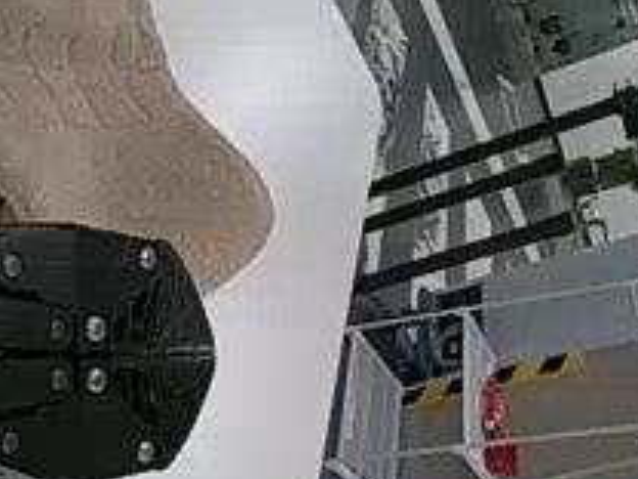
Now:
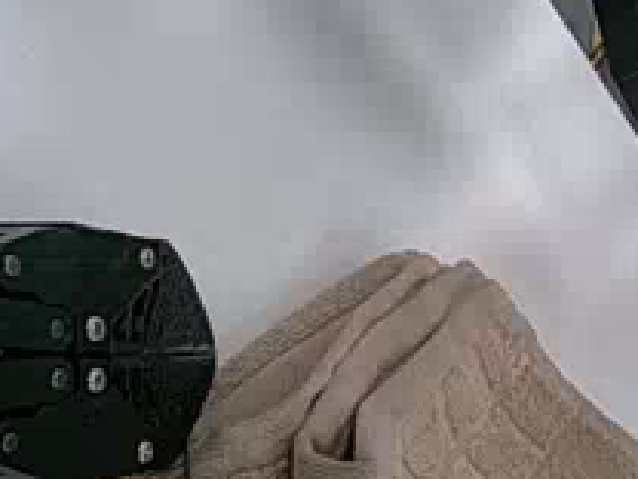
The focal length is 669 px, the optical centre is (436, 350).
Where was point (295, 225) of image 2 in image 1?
out of view
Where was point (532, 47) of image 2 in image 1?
out of view
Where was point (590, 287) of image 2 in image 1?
[224, 107]
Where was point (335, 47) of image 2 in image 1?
out of view
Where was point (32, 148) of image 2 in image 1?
out of view
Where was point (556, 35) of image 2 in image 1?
out of view
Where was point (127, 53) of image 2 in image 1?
out of view
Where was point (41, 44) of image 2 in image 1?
out of view
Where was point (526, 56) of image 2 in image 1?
out of view
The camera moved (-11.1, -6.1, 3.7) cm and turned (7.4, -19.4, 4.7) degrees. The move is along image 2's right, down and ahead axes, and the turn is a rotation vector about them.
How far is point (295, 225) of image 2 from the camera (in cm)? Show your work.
Match in image 1: out of view, so can't triangulate
Depth by eye ≈ 28.6 cm
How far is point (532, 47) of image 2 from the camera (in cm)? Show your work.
Match in image 1: out of view, so can't triangulate
Depth by eye ≈ 59.5 cm
